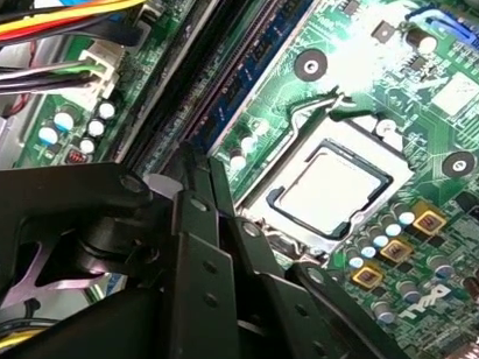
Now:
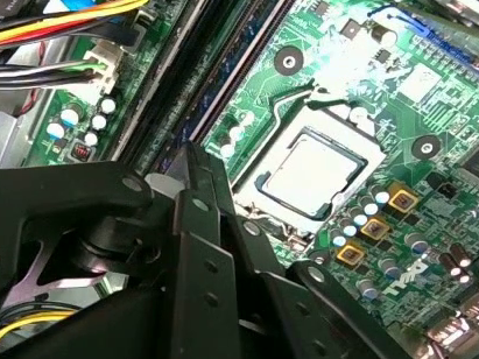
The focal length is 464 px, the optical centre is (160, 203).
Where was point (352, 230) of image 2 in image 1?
[371, 251]
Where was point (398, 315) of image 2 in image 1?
[414, 339]
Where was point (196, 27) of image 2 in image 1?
[208, 25]
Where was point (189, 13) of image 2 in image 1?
[201, 10]
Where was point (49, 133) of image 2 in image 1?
[41, 138]
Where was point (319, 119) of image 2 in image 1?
[342, 131]
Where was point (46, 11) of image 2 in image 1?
[34, 5]
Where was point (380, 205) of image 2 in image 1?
[403, 226]
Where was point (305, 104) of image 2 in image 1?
[327, 114]
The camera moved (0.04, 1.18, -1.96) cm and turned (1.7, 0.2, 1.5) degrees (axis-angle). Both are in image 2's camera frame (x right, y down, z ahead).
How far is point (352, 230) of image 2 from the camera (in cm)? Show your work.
Match in image 1: (371, 251)
Lens distortion: small
With the camera's turn undone = (371, 251) rotated by (-1.7, -0.2, -1.5) degrees = (371, 259)
Disparity in y = 259 - 230 = 29 px
Pixels from centre = 259 - 203 = 56 px
Depth = (focal length * move down - pixels from centre * move ahead) / disparity = (464 * 1.18 - 56 * (-1.96)) / 29 = (547.52 - (-109.76)) / 29 = 657.28 / 29 = 22.7 cm
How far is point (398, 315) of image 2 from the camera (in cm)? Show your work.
Match in image 1: (414, 339)
Lens distortion: small
With the camera's turn undone = (414, 339) rotated by (-1.7, -0.2, -1.5) degrees = (418, 347)
Disparity in y = 347 - 315 = 32 px
Pixels from centre = 347 - 203 = 144 px
Depth = (focal length * move down - pixels from centre * move ahead) / disparity = (464 * 1.18 - 144 * (-1.96)) / 32 = (547.52 - (-282.24)) / 32 = 829.76 / 32 = 25.9 cm
